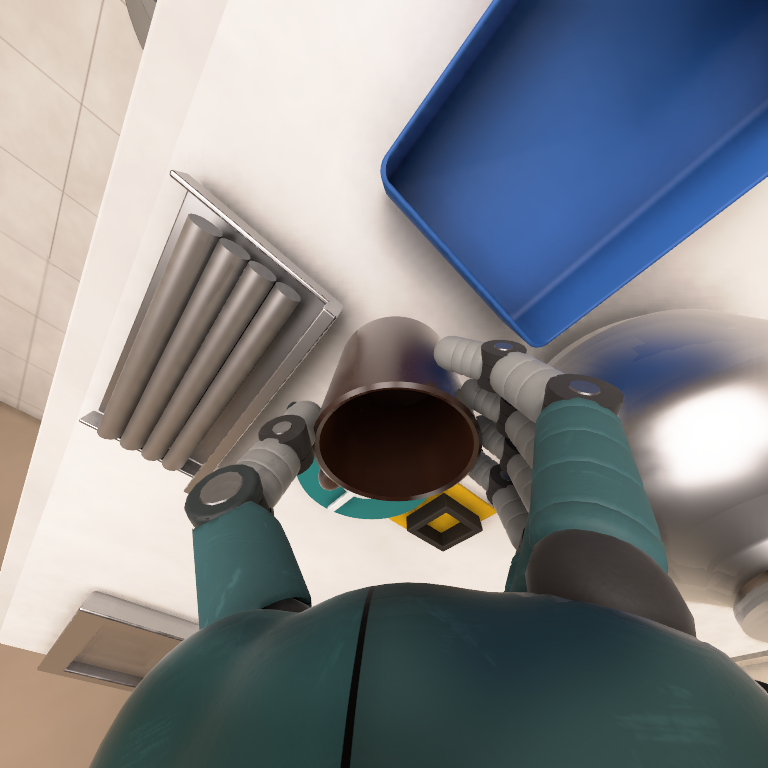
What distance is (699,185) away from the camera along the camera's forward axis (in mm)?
175

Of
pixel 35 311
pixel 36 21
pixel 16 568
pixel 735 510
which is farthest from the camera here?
pixel 35 311

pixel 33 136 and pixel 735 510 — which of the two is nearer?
pixel 735 510

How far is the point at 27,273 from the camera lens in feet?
3.626

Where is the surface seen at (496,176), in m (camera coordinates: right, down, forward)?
(0.081, -0.149, 0.194)

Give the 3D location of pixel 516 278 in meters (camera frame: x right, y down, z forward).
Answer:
(0.111, -0.089, 0.228)

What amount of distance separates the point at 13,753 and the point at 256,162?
1.954 m

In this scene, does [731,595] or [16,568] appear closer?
[731,595]

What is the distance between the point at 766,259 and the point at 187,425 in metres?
0.531

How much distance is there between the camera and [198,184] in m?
0.195

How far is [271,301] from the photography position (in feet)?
0.690

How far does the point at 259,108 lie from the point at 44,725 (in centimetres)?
198.3

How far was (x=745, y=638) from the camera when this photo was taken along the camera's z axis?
1.839ft

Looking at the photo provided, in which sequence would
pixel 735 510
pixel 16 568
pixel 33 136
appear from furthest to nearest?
pixel 33 136 > pixel 16 568 > pixel 735 510

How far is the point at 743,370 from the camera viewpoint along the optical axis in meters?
0.138

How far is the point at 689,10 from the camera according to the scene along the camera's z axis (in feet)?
0.505

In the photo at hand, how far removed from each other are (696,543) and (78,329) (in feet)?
1.664

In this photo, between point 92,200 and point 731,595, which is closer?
point 731,595

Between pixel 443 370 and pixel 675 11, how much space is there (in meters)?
0.247

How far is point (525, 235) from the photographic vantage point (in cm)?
21.2

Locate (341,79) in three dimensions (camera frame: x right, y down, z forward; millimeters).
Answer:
(-27, -196, 175)

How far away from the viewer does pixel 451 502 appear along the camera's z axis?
35.6 cm

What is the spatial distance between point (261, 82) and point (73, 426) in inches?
16.61
